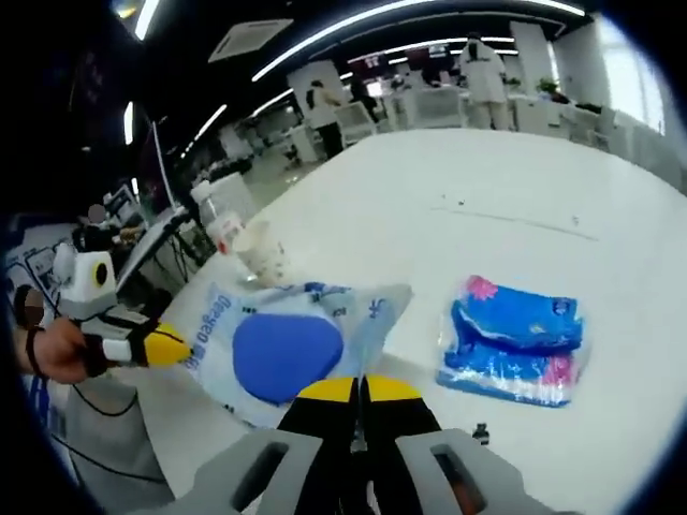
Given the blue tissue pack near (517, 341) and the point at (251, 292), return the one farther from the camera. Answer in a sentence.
I think the point at (251, 292).
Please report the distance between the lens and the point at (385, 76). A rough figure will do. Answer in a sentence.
Its depth is about 236cm.
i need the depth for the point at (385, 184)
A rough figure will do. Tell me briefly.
Estimated at 46cm.
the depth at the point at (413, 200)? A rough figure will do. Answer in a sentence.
Its depth is about 38cm.
